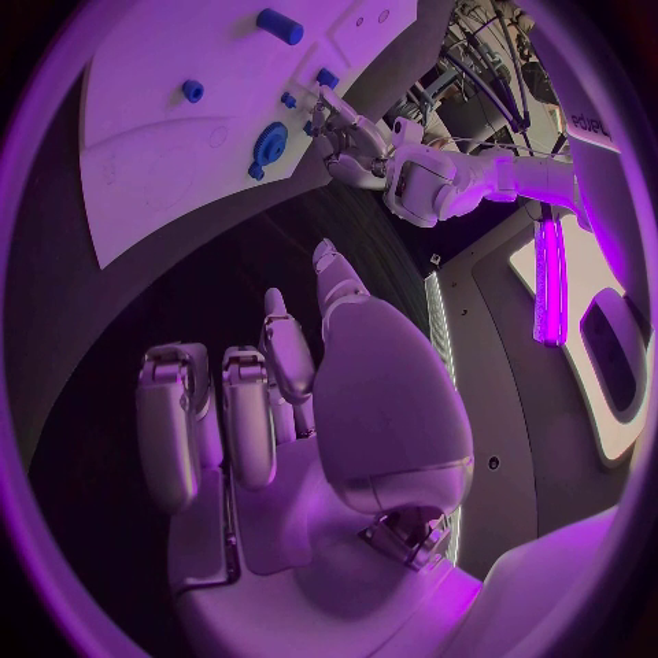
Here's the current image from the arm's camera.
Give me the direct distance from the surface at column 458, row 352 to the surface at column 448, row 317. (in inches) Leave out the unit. 18.4
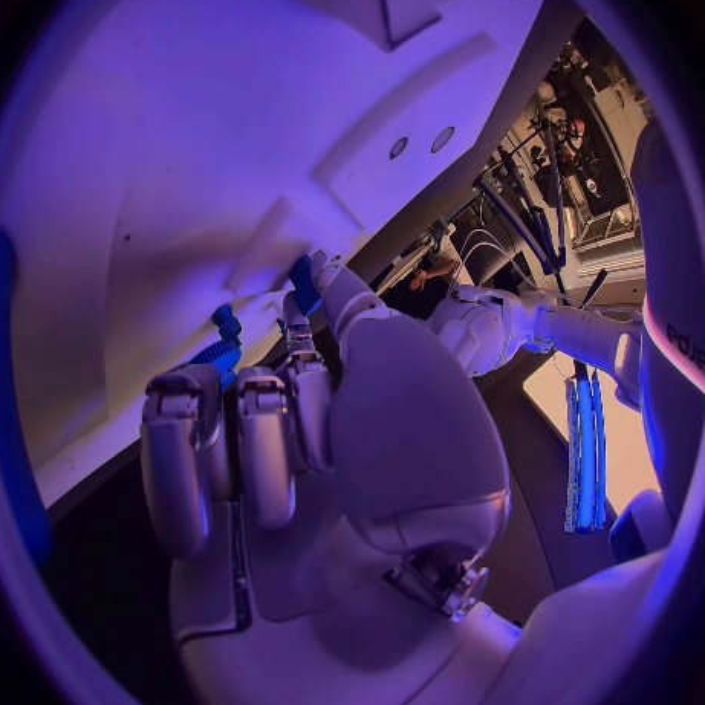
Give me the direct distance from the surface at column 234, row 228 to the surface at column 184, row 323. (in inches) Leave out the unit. 2.1
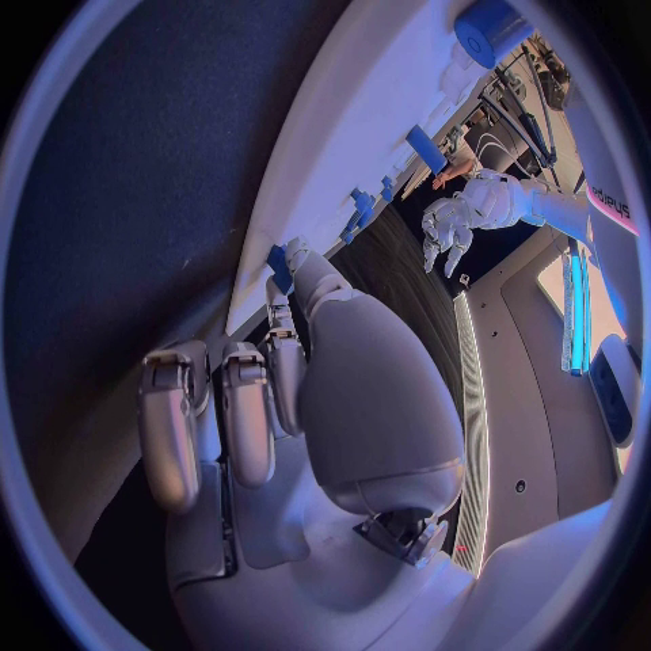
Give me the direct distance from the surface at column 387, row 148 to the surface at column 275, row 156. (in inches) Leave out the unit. 3.7
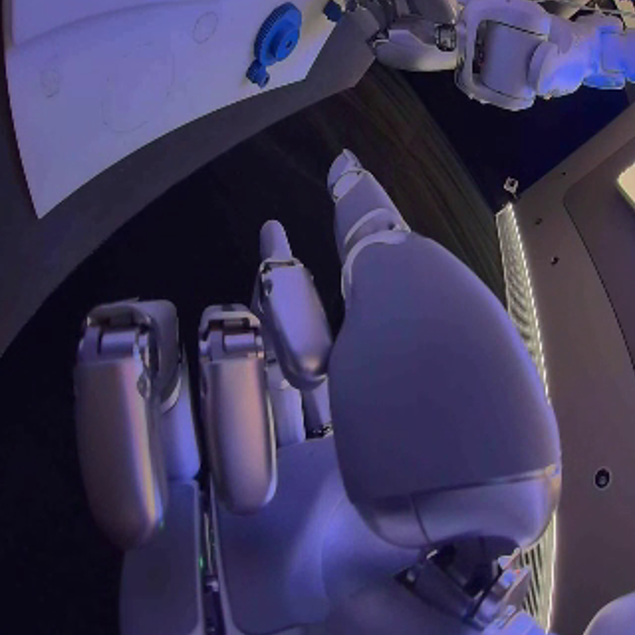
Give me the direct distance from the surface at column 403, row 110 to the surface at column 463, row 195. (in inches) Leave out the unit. 30.6
